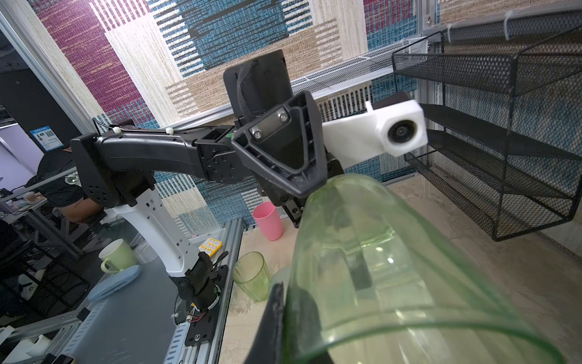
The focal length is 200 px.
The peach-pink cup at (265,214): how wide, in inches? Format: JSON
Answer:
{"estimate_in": 2.8}
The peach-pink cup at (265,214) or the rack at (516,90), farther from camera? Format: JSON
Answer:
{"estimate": "peach-pink cup"}
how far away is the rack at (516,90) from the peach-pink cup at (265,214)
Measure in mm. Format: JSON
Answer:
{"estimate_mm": 596}
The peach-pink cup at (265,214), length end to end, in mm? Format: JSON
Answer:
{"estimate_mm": 119}
